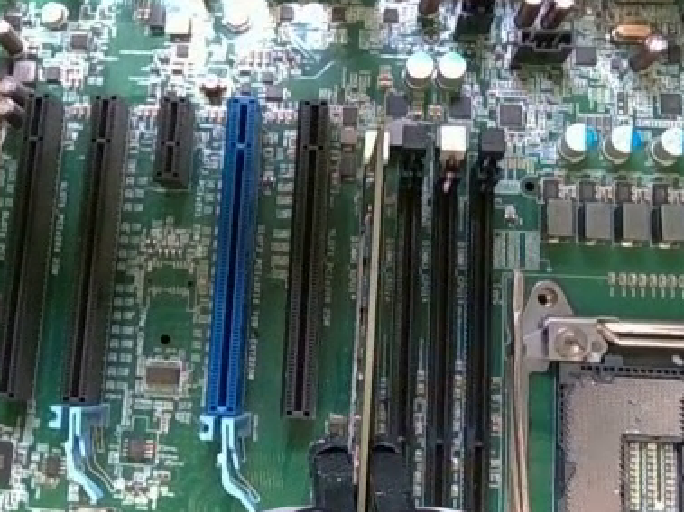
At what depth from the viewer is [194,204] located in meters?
0.21

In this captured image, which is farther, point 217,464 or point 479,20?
point 479,20

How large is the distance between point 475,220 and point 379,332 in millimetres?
42

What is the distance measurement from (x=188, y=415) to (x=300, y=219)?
6.4 centimetres

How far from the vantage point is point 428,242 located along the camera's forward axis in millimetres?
205

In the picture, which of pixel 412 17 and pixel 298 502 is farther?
pixel 412 17

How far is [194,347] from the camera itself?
7.91 inches

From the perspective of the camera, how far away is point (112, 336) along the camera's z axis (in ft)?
0.66

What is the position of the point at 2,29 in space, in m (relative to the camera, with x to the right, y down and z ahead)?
(-0.101, -0.068, 0.206)

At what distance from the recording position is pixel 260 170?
210 mm

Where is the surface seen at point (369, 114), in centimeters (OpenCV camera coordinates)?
(0.8, -4.2, 21.3)

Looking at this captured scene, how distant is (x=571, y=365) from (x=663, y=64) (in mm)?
94

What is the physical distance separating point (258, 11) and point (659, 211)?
131mm

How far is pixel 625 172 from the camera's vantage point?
0.685ft

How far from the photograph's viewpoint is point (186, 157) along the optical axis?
20.6cm

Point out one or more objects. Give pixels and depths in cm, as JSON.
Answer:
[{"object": "open CPU socket", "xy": [663, 460], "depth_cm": 19.3}, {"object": "ram", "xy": [369, 298], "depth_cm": 19.9}]

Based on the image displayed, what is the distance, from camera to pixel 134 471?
7.67 inches
